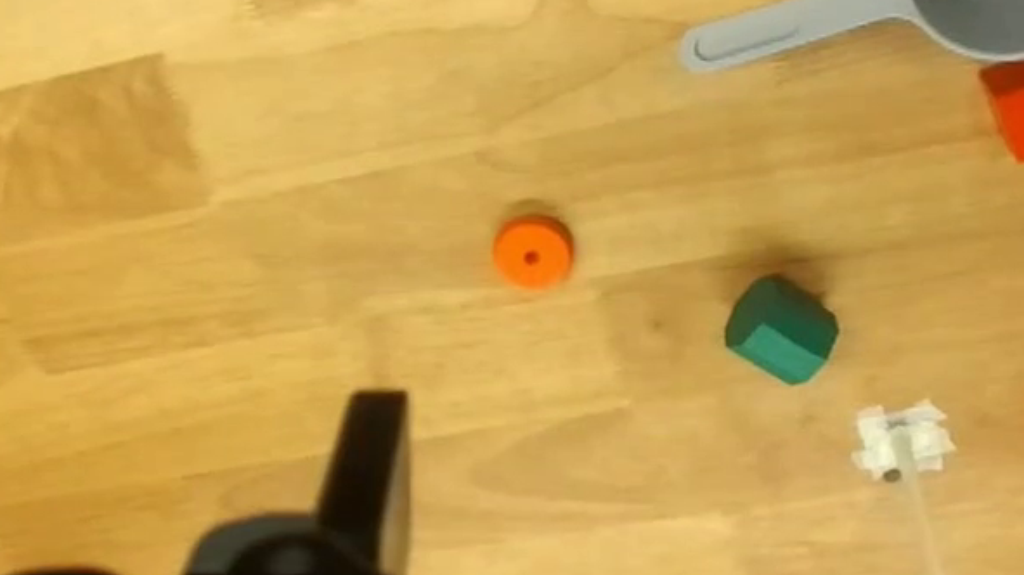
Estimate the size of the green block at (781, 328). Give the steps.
Real size ≈ 4.8 cm
Endpoints: (737, 301), (827, 357)
Size in pixels = √((827 − 737)² + (357 − 301)²) = 106 px
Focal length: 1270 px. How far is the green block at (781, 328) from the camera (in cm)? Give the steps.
Distance = focal length × real size / size in pixels = 1270 × 4.8 / 106 = 57.5 cm
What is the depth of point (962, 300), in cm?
59.9
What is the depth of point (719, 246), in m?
0.595
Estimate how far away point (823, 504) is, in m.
0.666
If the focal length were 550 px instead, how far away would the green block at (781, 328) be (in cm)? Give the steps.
Distance = focal length × real size / size in pixels = 550 × 4.8 / 106 = 24.9 cm
